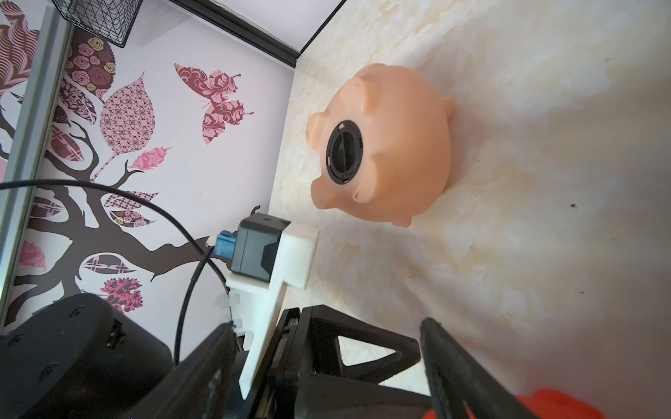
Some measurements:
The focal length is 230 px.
the peach-pink piggy bank left/right of gripper: right
forward gap from the gripper tips along the gripper's pointing direction to the peach-pink piggy bank: 90 mm
